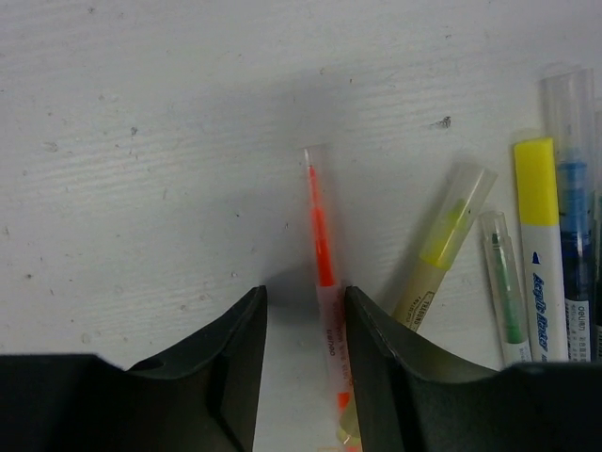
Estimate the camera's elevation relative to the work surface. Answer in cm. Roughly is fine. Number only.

14

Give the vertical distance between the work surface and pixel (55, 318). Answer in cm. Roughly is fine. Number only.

0

